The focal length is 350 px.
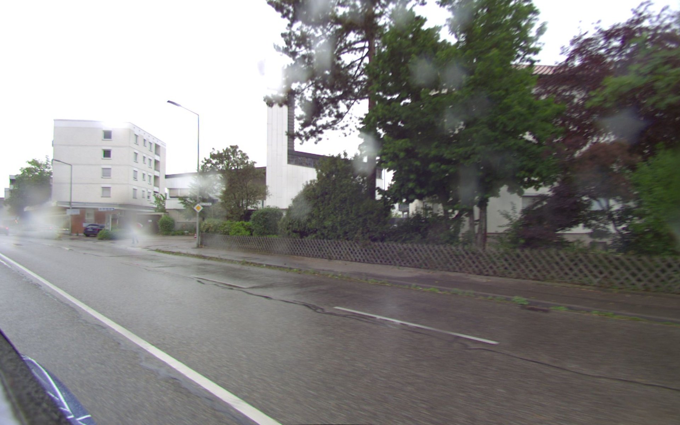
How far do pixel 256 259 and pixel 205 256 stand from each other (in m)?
3.51

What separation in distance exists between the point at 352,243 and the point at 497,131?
628cm

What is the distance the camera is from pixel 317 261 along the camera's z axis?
13.9m

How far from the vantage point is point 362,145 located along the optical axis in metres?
12.1

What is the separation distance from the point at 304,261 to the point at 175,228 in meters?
34.7

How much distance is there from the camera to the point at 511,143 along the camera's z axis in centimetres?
936

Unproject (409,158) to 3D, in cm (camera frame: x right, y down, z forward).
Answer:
(237, -161, 1121)

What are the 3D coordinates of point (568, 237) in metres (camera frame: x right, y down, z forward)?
(6.18, 0.66, 9.36)

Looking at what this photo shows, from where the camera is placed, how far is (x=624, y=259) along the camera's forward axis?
8.01 m

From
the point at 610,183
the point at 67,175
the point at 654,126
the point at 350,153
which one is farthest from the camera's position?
the point at 67,175

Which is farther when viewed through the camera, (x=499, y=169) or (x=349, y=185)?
(x=349, y=185)

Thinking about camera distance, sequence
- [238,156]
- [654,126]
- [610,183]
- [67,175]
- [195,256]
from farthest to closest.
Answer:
[67,175]
[238,156]
[195,256]
[654,126]
[610,183]

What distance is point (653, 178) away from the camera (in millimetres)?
7773

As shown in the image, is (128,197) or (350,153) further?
(128,197)

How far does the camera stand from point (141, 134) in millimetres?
57306

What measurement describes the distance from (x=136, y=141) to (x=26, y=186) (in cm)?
2809

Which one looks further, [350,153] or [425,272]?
[350,153]

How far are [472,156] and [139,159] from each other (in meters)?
58.6

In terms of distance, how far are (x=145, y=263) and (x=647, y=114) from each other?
62.0 feet

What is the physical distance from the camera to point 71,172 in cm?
5222

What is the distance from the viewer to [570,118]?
42.2ft

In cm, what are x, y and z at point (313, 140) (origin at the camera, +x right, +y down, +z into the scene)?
(-91, -302, 1556)

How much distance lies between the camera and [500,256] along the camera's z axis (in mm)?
9733
